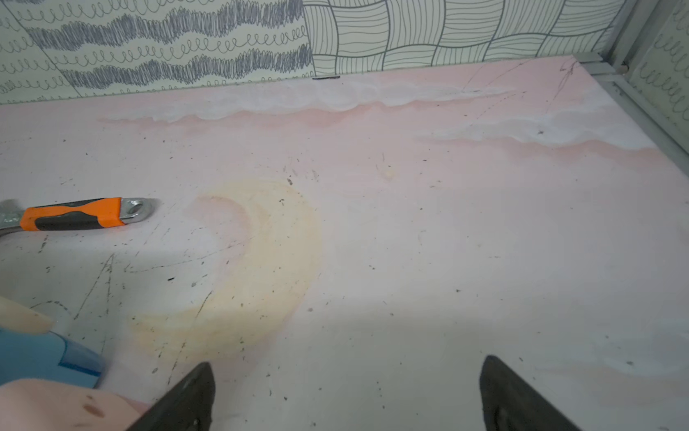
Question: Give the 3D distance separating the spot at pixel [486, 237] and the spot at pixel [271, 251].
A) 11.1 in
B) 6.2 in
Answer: B

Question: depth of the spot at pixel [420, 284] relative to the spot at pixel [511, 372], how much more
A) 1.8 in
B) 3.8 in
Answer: B

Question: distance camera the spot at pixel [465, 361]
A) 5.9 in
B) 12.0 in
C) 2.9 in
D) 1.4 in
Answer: A

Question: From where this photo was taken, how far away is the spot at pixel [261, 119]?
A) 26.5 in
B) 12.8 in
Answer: B

